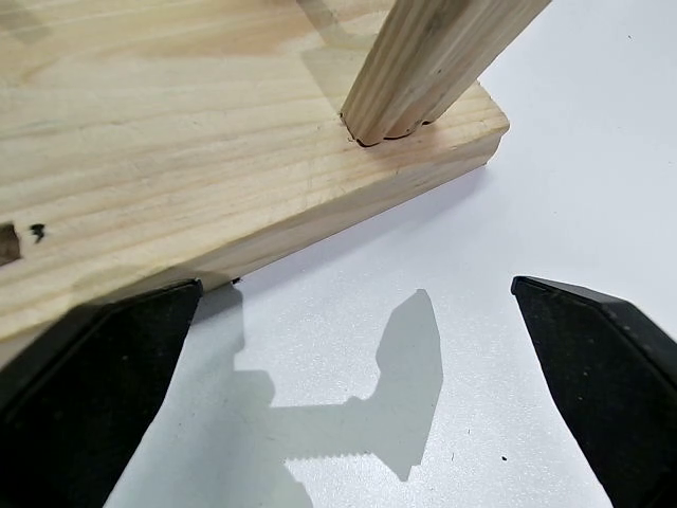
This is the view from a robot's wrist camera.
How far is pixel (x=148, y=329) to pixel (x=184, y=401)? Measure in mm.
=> 46 millimetres.
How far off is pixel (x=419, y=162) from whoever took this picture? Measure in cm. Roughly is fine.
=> 13 centimetres.
